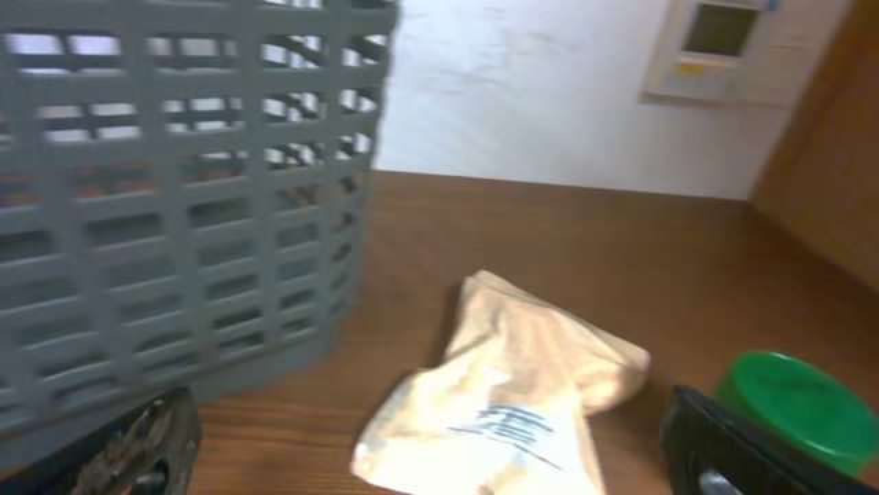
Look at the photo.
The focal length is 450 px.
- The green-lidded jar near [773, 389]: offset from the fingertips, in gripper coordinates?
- It's 17.9cm right, 9.5cm down and 11.1cm forward in the gripper's frame.
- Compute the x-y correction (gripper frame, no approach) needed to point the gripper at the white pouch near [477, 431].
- About 2.3cm right and 13.0cm down.
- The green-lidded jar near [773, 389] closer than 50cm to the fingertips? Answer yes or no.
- Yes
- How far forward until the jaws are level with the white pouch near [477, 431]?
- That'd be 11.5cm.
